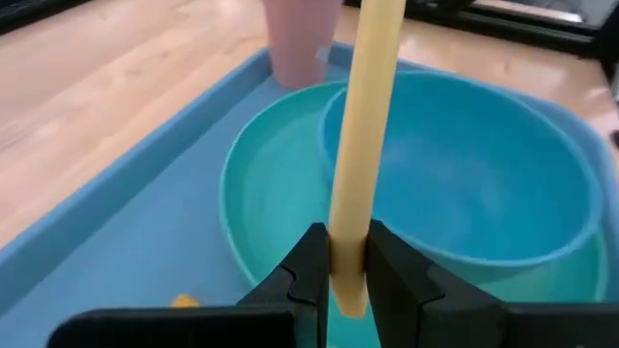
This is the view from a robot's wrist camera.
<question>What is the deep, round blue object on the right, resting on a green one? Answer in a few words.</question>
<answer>A blue bowl</answer>
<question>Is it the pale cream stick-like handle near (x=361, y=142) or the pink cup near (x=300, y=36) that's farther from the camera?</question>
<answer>The pink cup</answer>
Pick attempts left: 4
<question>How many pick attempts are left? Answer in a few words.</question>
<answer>4 pick attempts</answer>
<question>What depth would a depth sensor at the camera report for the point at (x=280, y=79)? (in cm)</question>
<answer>35.6 cm</answer>
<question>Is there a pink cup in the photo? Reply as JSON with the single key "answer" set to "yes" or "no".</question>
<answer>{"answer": "yes"}</answer>
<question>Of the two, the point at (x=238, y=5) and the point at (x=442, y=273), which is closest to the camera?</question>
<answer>The point at (x=442, y=273)</answer>
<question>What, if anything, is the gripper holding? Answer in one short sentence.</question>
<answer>The gripper is holding a pale cream stick-like handle.</answer>
